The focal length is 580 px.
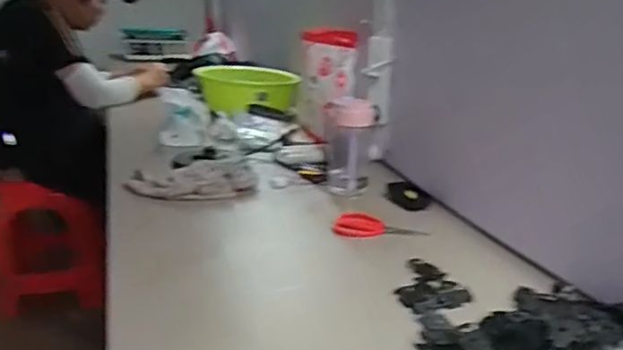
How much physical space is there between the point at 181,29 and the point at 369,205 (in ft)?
5.915

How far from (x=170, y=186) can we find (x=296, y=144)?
1.128 ft

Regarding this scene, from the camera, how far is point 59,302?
191.4 cm

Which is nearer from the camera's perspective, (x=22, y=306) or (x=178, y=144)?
(x=178, y=144)

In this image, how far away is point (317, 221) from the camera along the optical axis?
0.963m

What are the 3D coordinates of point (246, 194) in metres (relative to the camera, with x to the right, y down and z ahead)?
(-0.116, 0.038, 1.098)

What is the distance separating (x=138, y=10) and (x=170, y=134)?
1.328m

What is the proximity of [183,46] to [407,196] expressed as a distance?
178.5cm

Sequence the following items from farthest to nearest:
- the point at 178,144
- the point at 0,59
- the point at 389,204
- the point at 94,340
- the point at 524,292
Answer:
the point at 94,340, the point at 0,59, the point at 178,144, the point at 389,204, the point at 524,292

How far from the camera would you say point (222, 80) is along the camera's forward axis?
1.699 metres

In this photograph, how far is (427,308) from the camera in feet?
2.313

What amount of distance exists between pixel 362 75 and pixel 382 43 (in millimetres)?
93

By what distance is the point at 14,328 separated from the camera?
194.4 centimetres

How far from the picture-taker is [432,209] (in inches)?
41.12

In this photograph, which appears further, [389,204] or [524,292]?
[389,204]

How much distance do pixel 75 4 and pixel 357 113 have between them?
1.010 m

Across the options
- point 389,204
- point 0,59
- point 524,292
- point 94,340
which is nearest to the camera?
point 524,292

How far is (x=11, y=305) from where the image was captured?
1.948 metres

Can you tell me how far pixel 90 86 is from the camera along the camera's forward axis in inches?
66.27

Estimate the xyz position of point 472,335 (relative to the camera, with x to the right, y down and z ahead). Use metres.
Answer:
(0.180, 0.179, 0.620)

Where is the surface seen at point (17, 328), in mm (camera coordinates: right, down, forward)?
(-933, 499, 1940)

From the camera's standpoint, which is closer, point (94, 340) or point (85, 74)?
point (85, 74)

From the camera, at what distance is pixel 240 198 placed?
3.531 ft
